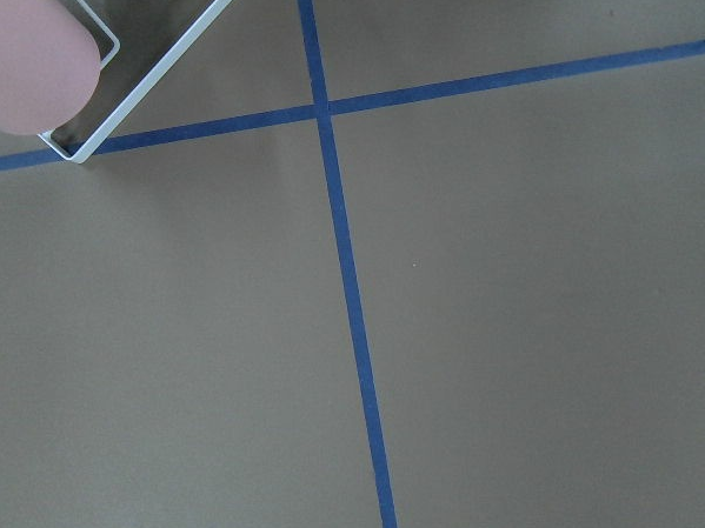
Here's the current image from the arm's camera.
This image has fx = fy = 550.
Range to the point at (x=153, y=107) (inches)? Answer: Approx. 14.7 in.
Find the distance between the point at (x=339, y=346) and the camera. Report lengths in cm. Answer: Approx. 37.5 cm.
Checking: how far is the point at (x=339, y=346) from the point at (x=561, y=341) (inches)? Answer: Approx. 6.0 in.
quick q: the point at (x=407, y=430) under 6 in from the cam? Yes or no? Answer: No.
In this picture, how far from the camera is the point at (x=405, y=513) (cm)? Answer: Approx. 37.7 cm.
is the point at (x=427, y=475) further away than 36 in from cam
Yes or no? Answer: No.
